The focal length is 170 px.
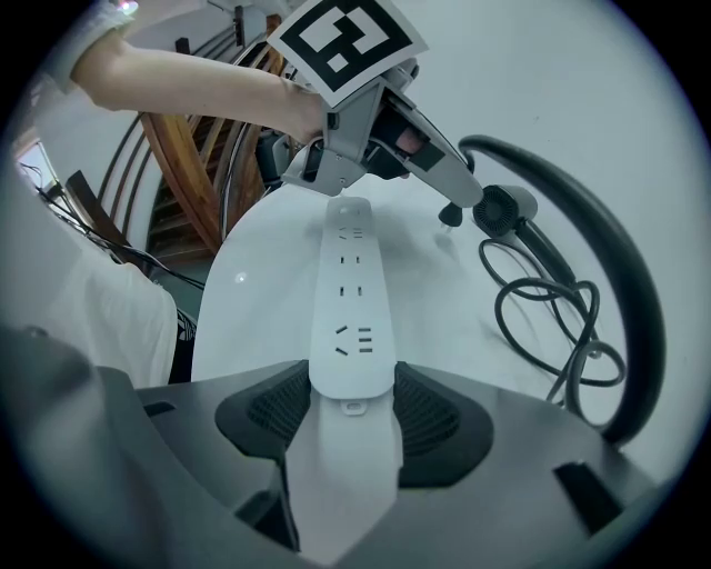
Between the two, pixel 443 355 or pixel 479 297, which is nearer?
pixel 443 355

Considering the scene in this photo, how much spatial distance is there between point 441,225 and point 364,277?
170 mm

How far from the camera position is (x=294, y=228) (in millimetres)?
214

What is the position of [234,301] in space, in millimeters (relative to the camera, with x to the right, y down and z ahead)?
(-124, 18, 151)

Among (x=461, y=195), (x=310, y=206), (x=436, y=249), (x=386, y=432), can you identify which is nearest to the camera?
(x=386, y=432)

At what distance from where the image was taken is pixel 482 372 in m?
0.108

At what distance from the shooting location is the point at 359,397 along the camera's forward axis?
8.4 cm

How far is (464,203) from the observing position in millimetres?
119

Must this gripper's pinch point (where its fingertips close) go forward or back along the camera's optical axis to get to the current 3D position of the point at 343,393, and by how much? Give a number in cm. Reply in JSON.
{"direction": "back", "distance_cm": 2.2}

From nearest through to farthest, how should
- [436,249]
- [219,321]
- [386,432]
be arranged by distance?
1. [386,432]
2. [219,321]
3. [436,249]

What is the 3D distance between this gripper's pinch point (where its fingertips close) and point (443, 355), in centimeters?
7.8

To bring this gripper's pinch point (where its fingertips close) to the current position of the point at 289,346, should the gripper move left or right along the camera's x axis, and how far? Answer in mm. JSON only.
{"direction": "left", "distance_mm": 47}

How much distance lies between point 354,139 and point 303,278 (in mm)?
129

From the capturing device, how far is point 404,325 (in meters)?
0.136

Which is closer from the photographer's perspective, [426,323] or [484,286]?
[426,323]

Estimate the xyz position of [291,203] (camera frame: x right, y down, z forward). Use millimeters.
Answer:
(-106, -132, 252)

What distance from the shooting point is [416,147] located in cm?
9.6

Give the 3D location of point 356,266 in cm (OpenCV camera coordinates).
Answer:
(0.0, -1.3, 12.1)

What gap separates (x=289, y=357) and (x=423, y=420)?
103mm

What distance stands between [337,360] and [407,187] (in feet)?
1.032

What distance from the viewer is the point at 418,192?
272mm

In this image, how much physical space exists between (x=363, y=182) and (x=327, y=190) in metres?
0.188

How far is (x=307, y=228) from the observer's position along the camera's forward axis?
213 millimetres

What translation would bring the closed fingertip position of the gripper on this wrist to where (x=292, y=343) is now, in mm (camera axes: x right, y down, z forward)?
(-44, -4, 21)

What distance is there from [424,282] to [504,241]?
159 mm

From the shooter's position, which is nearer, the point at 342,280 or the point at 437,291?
the point at 342,280

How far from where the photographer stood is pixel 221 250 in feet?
0.645
